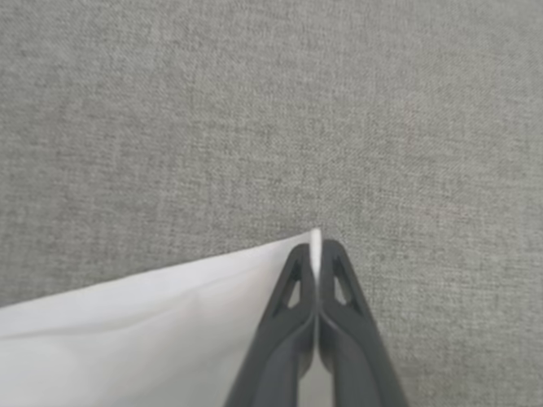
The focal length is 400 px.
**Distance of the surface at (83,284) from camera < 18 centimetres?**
yes

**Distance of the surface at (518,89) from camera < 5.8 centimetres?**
no

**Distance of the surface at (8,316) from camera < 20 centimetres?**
yes

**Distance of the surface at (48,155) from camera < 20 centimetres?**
yes

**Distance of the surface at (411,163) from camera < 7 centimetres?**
no

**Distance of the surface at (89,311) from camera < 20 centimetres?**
yes

